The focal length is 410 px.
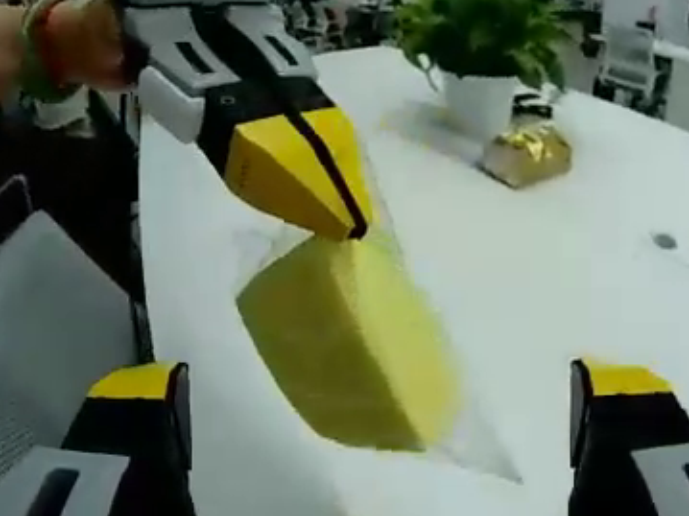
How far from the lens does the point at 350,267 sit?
0.13 meters

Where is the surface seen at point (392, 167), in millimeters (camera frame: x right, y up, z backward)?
(80, 151, -663)

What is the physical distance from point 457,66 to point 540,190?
0.29m

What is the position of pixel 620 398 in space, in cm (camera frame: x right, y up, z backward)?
(6.2, -3.6, -7.4)

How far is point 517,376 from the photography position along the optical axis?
0.32 metres

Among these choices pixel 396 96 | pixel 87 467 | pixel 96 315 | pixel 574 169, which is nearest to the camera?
pixel 87 467

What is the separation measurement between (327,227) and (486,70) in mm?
665

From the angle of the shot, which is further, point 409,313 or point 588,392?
point 409,313

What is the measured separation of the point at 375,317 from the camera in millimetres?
131

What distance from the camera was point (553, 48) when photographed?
23.75 inches

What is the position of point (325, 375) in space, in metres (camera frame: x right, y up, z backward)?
(-0.007, -0.043, -0.145)

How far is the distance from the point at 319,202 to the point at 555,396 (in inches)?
11.20

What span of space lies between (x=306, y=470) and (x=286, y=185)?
237mm

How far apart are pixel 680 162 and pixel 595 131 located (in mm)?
217

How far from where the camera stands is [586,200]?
1.728 feet

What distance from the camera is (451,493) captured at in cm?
24.6

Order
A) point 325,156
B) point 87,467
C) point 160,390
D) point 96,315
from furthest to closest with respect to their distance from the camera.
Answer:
point 96,315
point 325,156
point 160,390
point 87,467

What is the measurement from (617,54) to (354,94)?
2.90m

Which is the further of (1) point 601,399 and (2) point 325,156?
(2) point 325,156

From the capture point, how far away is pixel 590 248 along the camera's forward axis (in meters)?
0.44

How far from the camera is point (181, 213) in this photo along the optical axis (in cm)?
59.3

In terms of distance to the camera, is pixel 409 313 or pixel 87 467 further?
pixel 409 313

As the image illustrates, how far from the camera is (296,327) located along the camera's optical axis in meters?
0.15
